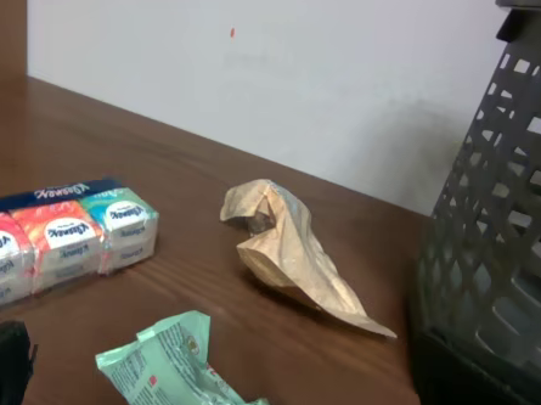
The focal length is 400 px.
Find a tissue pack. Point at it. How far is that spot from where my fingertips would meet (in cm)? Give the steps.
Where the fingertips would meet: at (217, 345), depth ~ 9.5 cm
Tissue pack: at (63, 232), depth ~ 29.4 cm
Forward = object depth - fingertip depth = 29.4 - 9.5 = 19.9 cm
Right of the fingertips ~ -11.7 cm
Down from the fingertips ~ -1.3 cm
Straight-line distance = sqrt(forward**2 + right**2 + down**2) = sqrt(19.9**2 + (-11.7)**2 + (-1.3)**2) = 23.1 cm
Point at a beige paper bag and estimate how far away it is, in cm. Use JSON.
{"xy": [285, 257], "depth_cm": 34.2}
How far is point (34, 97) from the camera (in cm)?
63.3
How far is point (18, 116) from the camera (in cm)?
56.6
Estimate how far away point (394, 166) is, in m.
0.580
